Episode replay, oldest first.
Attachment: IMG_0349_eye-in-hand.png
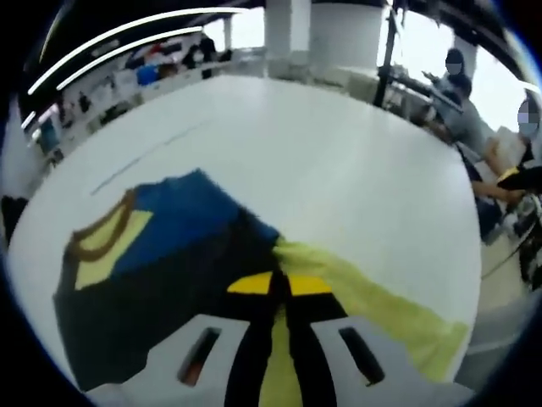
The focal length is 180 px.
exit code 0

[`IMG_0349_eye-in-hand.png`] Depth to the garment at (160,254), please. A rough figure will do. ~14 cm
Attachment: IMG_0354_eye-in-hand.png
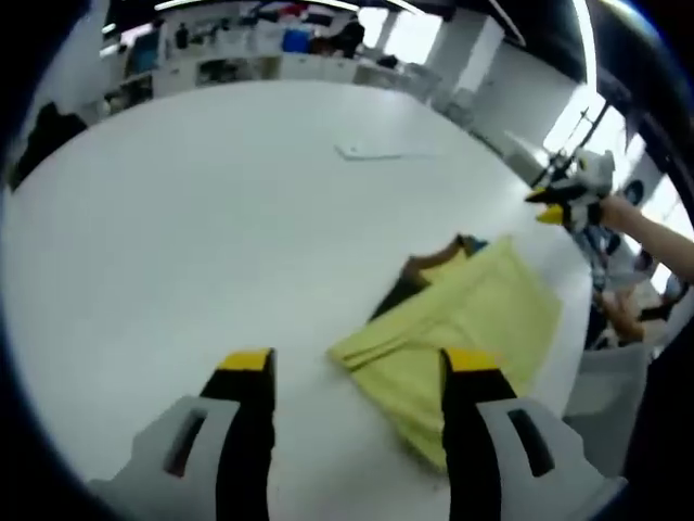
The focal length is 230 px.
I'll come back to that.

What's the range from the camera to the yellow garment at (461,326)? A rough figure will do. ~23 cm
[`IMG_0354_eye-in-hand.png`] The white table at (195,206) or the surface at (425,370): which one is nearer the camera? the surface at (425,370)
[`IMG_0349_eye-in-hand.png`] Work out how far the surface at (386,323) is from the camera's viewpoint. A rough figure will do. ~10 cm
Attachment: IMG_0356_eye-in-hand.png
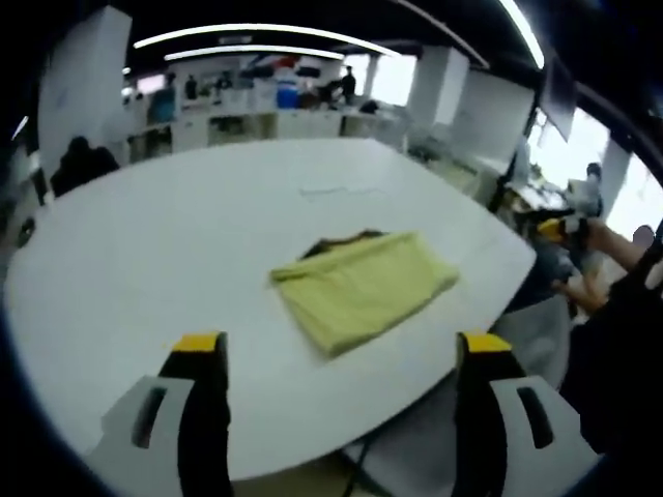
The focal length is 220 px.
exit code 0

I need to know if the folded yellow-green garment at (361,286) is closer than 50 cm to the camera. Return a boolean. true
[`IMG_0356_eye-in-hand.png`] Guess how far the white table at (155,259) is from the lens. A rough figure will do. ~34 cm
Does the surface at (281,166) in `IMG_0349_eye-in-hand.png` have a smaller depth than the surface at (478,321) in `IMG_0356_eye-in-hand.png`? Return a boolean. true
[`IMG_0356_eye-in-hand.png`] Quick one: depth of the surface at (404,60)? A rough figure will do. ~371 cm
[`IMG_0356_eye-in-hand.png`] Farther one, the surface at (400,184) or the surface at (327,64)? the surface at (327,64)
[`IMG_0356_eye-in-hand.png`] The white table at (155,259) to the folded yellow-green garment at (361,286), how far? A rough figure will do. ~43 cm
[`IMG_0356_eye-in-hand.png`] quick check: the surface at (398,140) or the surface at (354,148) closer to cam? the surface at (354,148)
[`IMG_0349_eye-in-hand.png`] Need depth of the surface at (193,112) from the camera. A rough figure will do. ~40 cm
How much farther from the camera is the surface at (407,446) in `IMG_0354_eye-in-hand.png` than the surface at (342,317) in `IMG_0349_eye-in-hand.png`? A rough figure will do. 9 cm
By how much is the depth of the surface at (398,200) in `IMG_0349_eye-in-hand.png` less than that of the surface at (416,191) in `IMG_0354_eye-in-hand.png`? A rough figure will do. 18 cm
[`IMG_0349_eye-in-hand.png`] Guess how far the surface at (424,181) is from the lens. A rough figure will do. ~22 cm
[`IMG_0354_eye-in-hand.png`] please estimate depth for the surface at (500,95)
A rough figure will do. ~303 cm
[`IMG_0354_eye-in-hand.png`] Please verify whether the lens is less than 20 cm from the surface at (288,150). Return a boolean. false
